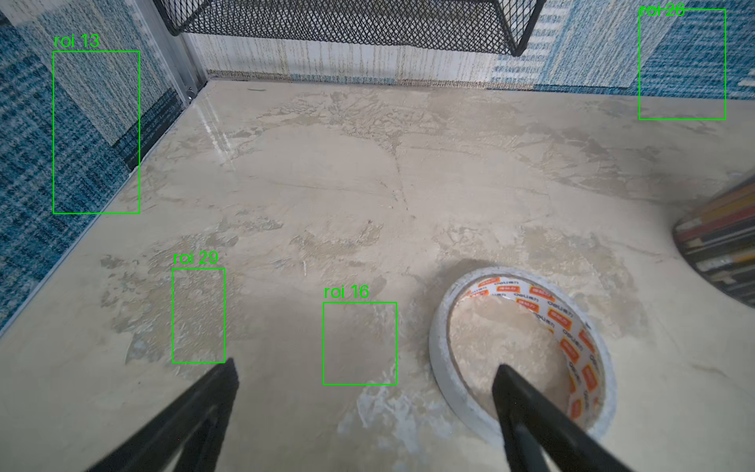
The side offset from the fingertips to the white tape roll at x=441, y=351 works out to 4.3 cm right.
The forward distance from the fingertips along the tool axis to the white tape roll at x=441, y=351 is 3.7 cm.
